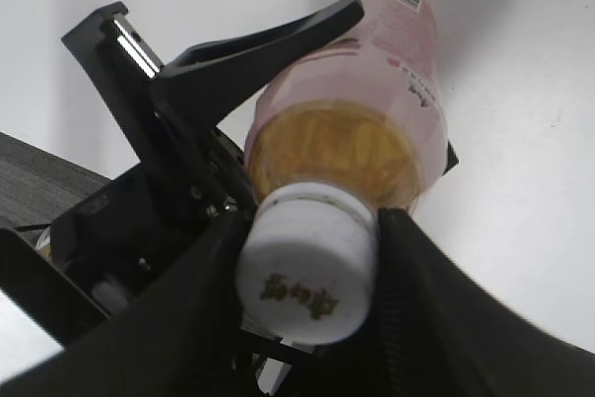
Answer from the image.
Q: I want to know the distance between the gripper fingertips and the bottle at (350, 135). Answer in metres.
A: 0.029 metres.
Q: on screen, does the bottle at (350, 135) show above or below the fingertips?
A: Above.
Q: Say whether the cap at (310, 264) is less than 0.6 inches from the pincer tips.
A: No.
